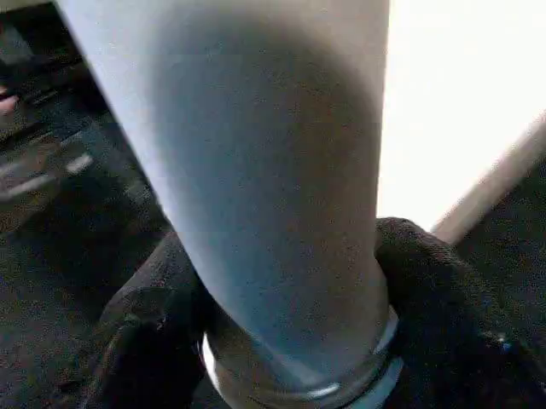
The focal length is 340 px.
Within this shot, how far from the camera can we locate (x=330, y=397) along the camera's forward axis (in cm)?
7.8

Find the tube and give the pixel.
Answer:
(273, 170)
